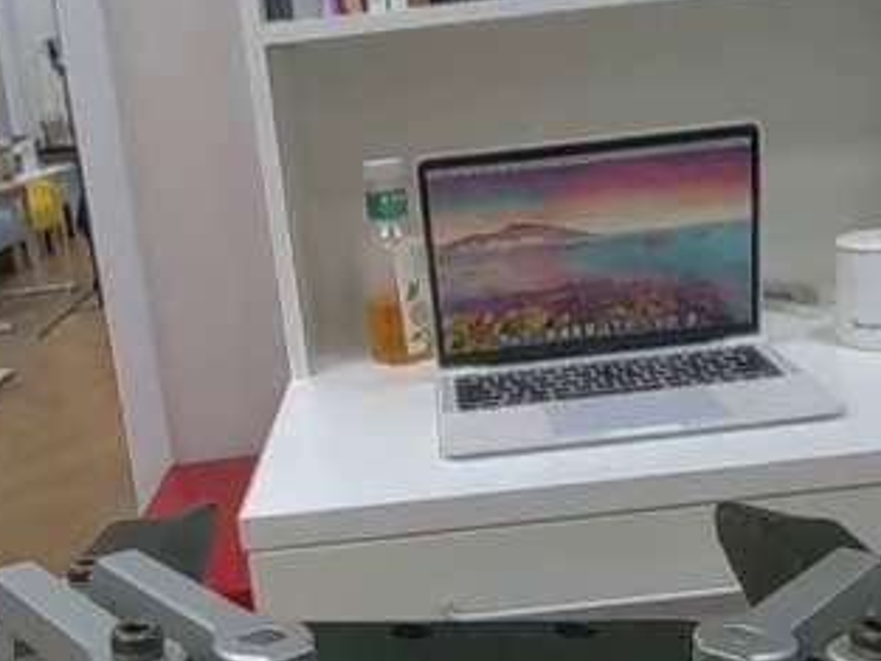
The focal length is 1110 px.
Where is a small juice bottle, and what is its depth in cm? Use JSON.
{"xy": [398, 313], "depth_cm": 110.1}
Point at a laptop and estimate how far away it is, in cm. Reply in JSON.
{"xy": [592, 268], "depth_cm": 100.3}
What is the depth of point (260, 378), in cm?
136.9
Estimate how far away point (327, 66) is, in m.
1.270
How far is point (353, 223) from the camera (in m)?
1.289
